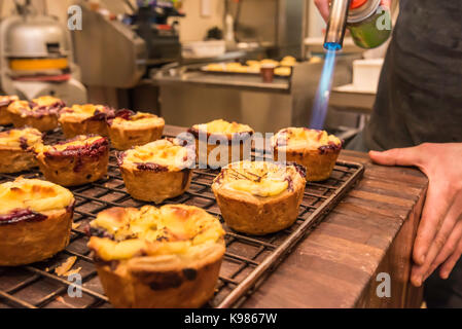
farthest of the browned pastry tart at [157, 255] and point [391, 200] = point [391, 200]
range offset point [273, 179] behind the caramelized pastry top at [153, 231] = 3.2 in
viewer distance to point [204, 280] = 13.9 in
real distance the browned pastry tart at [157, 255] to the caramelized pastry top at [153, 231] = 1.1 in
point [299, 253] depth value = 16.1 in
